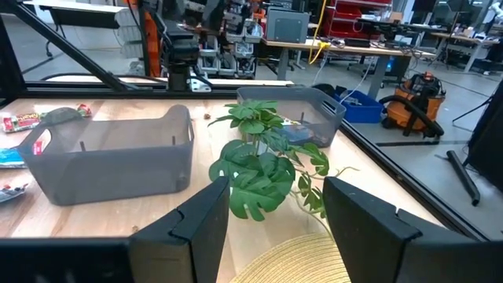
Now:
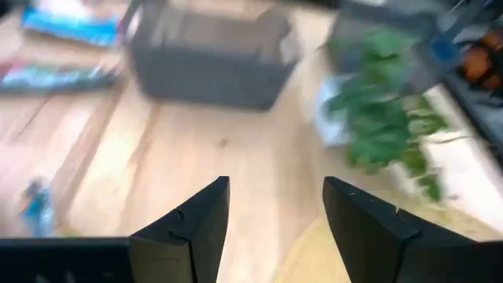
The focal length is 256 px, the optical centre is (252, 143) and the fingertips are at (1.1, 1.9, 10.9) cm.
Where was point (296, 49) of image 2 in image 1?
[192, 130]
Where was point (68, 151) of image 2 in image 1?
out of view
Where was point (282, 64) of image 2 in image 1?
[188, 145]
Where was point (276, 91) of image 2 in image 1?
[182, 170]
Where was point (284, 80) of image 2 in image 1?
[189, 158]
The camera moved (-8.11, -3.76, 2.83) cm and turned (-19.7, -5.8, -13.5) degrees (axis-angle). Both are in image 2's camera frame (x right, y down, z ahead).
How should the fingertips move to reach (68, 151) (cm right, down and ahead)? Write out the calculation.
Same point in image 1: out of view, so can't triangulate
Depth ~ 24.7 cm
Right of the camera ~ -18.0 cm
Down from the camera ~ 0.8 cm
Offset = (right, down, depth) - fingertips = (-18.0, 0.8, 24.7) - (1.1, 1.9, 10.9) = (-19.1, -1.1, 13.8) cm
If I closed now, would that point be between the fingertips? no
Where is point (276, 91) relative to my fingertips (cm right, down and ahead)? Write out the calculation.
Same point in image 1: (182, 170)
Lens distortion: small
Without the rotation = (182, 170) rotated by (19.7, 5.8, 13.5) degrees = (213, 67)
Disparity in x = 213 - 276 = -63 px
Pixels from centre = 213 - 252 = -39 px
Depth = (focal length * move right - pixels from centre * move ahead) / disparity = (256 * (-8.11) - (-39) * 2.83) / (-63) = (-2076.16 - (-110.37)) / (-63) = -1965.79 / (-63) = 31.2 cm
Right of the camera = (x - centre x) * depth / focal length = (276 - 252) * 31.2 / 256 = 2.9 cm
Down from the camera = (y - centre y) * depth / focal length = (91 - 143) * 31.2 / 256 = -6.3 cm
Offset = (right, down, depth) - fingertips = (2.9, -6.3, 31.2) - (1.1, 1.9, 10.9) = (1.8, -8.2, 20.3) cm
If I closed now, would that point be between the fingertips? no
